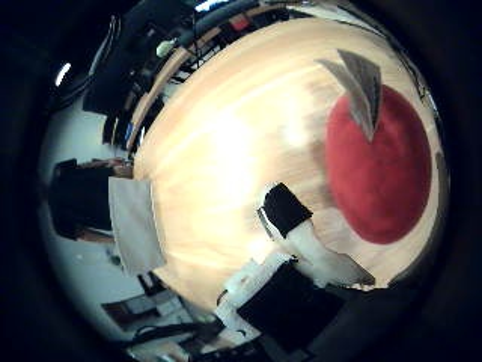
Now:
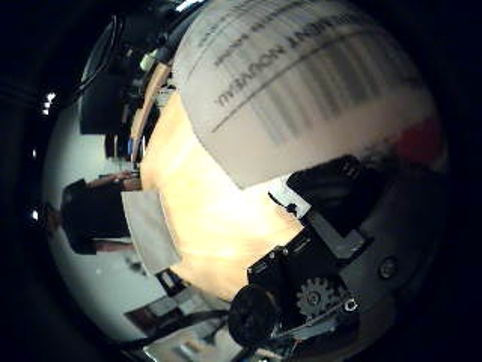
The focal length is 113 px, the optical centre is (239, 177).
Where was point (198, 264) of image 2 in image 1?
[182, 271]
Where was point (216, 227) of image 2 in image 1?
[216, 233]
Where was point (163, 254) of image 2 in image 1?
[146, 254]
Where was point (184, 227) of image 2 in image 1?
[174, 227]
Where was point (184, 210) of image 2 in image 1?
[177, 208]
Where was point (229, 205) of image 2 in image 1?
[239, 209]
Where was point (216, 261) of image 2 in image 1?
[208, 272]
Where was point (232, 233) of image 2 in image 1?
[237, 242]
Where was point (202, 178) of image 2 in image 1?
[207, 172]
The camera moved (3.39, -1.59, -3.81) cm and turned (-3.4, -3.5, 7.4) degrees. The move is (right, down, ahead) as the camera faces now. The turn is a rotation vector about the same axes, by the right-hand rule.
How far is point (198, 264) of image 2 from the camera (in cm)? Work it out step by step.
Same point in image 1: (182, 271)
Lens distortion: too large to triangulate
Estimated depth ~ 31.9 cm
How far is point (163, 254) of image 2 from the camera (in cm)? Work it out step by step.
Same point in image 1: (146, 254)
Lens distortion: too large to triangulate
Estimated depth ~ 33.2 cm
